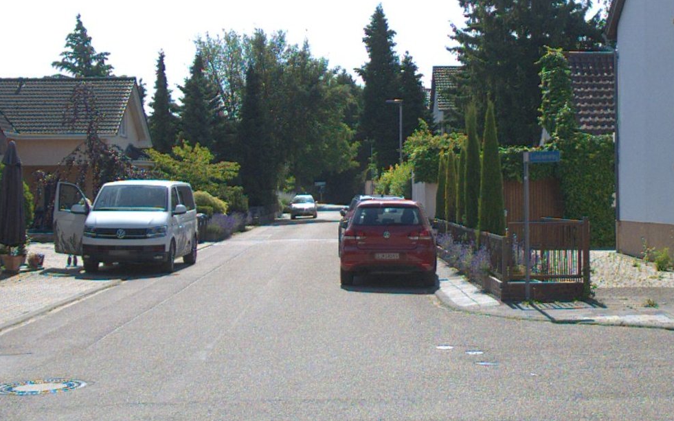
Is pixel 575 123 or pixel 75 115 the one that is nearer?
pixel 575 123

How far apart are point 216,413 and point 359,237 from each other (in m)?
11.4

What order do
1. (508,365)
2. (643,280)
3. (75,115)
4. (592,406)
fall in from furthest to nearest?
(75,115), (643,280), (508,365), (592,406)

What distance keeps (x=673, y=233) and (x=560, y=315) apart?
8.02m

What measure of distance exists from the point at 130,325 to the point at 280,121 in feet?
178

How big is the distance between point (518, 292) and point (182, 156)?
36227mm

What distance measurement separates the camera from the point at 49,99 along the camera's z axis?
161 ft

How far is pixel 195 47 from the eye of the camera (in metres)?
70.2

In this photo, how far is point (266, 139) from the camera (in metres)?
65.9

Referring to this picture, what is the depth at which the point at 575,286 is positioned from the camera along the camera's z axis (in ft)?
54.2

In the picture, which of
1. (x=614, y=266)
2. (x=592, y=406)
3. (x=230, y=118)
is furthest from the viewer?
(x=230, y=118)

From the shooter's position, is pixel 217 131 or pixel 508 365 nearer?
pixel 508 365

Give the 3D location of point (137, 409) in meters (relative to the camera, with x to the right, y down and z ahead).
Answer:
(-1.48, 1.41, 8.31)

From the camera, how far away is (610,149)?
30698 millimetres

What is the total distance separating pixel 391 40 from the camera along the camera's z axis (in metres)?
71.6

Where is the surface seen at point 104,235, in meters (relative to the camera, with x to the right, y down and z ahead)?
(-4.87, 0.49, 23.53)

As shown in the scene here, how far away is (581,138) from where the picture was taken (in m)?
30.7

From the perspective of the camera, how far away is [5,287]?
69.2 feet

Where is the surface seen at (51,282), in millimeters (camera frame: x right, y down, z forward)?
(-5580, 1352, 22004)

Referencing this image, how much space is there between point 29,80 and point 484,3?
24.1 m

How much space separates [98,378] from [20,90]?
4171cm

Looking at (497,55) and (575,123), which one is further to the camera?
(497,55)

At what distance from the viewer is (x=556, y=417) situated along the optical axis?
7687mm
